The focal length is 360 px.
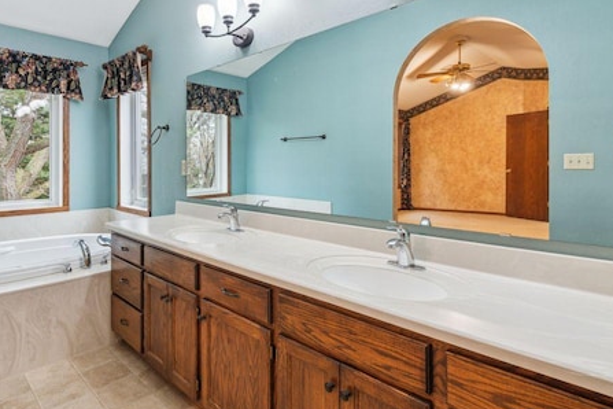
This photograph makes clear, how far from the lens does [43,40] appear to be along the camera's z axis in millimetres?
2777

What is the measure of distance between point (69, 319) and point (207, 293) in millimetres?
1296

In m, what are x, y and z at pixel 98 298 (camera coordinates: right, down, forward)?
(-1.41, 0.63, 2.30)

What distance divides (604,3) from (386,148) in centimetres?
79

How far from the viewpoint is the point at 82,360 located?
2.19 metres

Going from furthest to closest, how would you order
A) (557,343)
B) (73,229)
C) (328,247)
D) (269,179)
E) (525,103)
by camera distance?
(73,229), (269,179), (328,247), (525,103), (557,343)

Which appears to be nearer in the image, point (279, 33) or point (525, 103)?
point (525, 103)

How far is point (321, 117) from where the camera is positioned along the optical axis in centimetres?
178

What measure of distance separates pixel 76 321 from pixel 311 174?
1.81 meters

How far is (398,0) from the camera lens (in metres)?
1.46

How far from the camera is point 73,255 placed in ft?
9.37

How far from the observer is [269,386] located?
1362 millimetres

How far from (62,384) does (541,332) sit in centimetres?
229

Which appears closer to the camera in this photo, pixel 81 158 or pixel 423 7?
pixel 423 7

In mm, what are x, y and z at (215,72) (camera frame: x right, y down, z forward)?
(-609, -884, 2225)

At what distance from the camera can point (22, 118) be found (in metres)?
2.88

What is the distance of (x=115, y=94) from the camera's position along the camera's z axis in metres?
2.98

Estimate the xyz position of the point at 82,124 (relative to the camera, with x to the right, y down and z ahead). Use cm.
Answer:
(-220, -79, 317)

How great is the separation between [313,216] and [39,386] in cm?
181

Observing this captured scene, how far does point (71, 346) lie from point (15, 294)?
20.0 inches

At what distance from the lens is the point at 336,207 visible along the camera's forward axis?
176 cm

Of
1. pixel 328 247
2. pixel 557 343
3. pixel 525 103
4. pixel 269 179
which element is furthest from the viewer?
pixel 269 179

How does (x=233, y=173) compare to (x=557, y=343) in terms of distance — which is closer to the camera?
(x=557, y=343)
